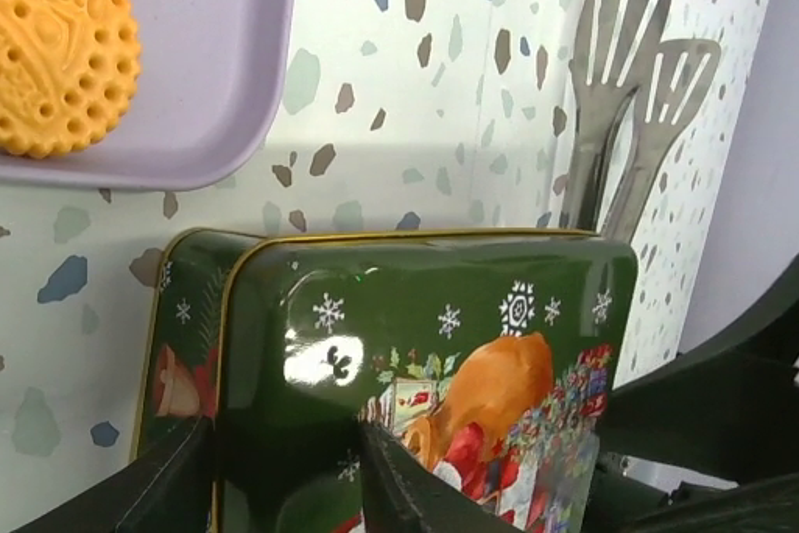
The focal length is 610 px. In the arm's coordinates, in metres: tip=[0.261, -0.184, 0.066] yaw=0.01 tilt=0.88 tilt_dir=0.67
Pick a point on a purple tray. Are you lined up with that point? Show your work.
Purple tray: at (212, 8)
Where the gripper would land if lowered vertically: (284, 429)
Gap right in the picture ≈ 0.021 m, ignoring height (the point only appears left of the landing spot because of the viewpoint)
Gap up in the picture ≈ 0.099 m
Picture right, in the arm's axes = (cos(yaw), sin(yaw)) = (cos(0.01), sin(0.01)) = (1.000, 0.010)
Picture up, in the arm's axes = (-sin(yaw), cos(yaw)) = (-0.010, 1.000)
Move = gap right × picture right + gap up × picture up = 0.021 × (1.000, 0.010) + 0.099 × (-0.010, 1.000) = (0.020, 0.099) m
Target = tip + move = (0.261, -0.184) + (0.020, 0.099) = (0.281, -0.085) m
Length of the move = √(0.020² + 0.099²) = 0.101 m
Lined up (within 0.02 m)? 0.101 ≥ 0.02, so no
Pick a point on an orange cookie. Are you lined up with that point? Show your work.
Orange cookie: at (22, 36)
Where the gripper would land if lowered vertically: (284, 429)
Gap right in the picture ≈ -0.034 m
Gap up in the picture ≈ 0.087 m
Picture right, in the arm's axes = (cos(yaw), sin(yaw)) = (cos(0.01), sin(0.01)) = (1.000, 0.010)
Picture up, in the arm's axes = (-sin(yaw), cos(yaw)) = (-0.010, 1.000)
Move = gap right × picture right + gap up × picture up = -0.034 × (1.000, 0.010) + 0.087 × (-0.010, 1.000) = (-0.035, 0.087) m
Target = tip + move = (0.261, -0.184) + (-0.035, 0.087) = (0.226, -0.097) m
Length of the move = √((-0.035)² + 0.087²) = 0.094 m
Lined up (within 0.02 m)? 0.094 ≥ 0.02, so no
